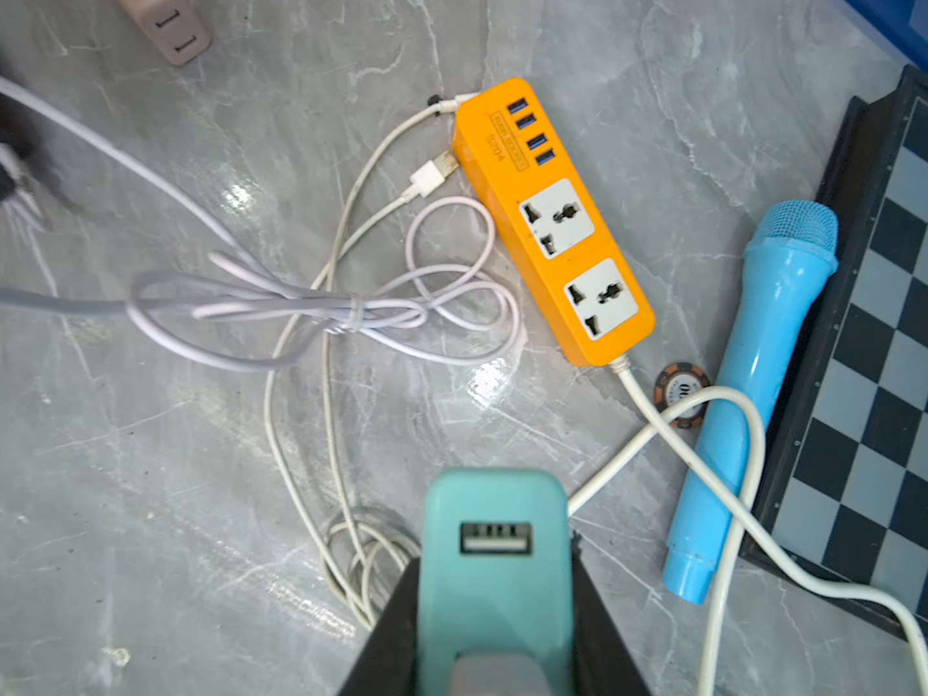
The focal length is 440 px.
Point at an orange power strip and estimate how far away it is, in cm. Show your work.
Pixel: (522, 173)
Opposite edges: (479, 94), (620, 355)
Size in the image = sqrt((620 - 479)^2 + (355 - 94)^2) = 297 px
Actual size: about 15.9 cm
Distance from the camera = focal length * actual size / size in the image = 440 * 15.9 / 297 = 23.6 cm
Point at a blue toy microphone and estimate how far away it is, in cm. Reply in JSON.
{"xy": [789, 253], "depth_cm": 25.8}
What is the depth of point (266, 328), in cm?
24.6
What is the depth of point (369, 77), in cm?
26.5
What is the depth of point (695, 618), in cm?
27.7
